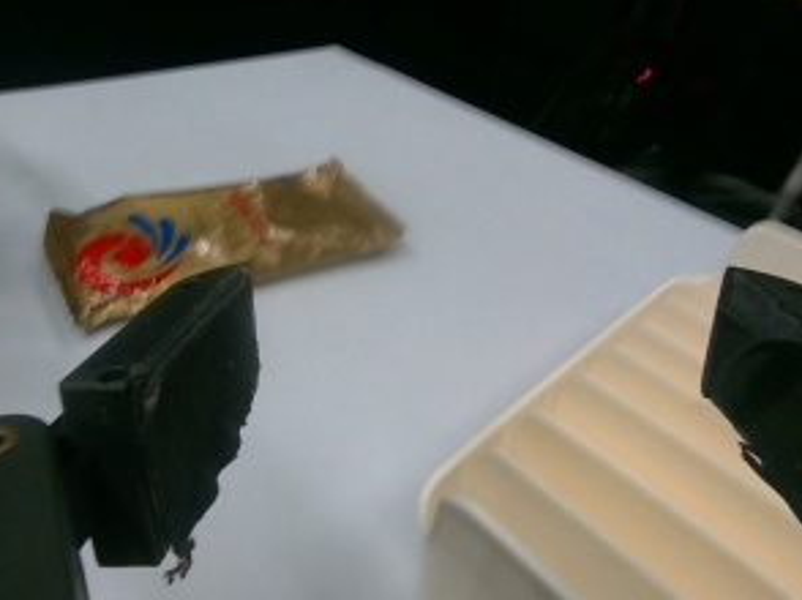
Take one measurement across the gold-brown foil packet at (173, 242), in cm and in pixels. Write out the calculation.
Physical size ≈ 18.6 cm
Opposite edges: (57, 274), (365, 190)
Size in the image = sqrt((365 - 57)^2 + (274 - 190)^2) = 319 px
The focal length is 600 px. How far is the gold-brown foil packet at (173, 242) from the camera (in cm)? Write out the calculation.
Depth = focal length * physical size / size in the image = 600 * 18.6 / 319 = 35.0 cm
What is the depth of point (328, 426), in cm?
27.1
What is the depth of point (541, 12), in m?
1.796
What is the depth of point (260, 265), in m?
0.338
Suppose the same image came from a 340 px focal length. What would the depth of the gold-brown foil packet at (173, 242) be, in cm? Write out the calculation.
Depth = focal length * physical size / size in the image = 340 * 18.6 / 319 = 19.8 cm
